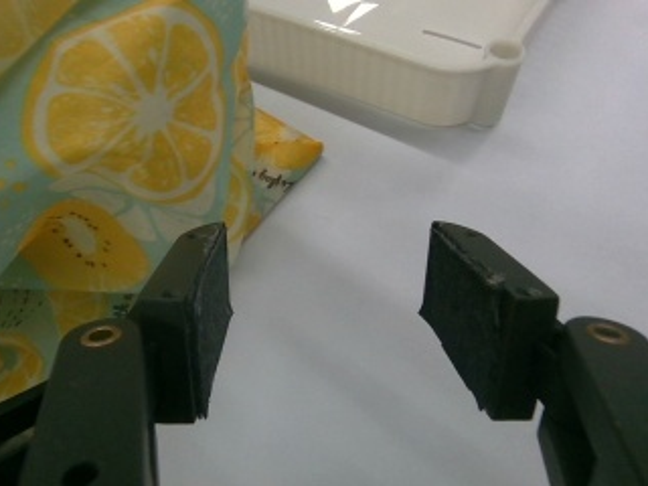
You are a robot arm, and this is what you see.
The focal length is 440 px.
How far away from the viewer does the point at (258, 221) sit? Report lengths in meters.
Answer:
I'd say 0.199 m.
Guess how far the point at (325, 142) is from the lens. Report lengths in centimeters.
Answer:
Roughly 22.2 cm from the viewpoint.
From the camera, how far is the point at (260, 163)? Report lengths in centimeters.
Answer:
Around 19.8 cm.
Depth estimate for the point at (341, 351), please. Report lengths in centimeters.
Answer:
Depth: 16.3 cm.
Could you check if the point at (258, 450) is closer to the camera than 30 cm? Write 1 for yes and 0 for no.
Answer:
1
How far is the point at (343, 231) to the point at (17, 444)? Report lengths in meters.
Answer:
0.145 m or so.
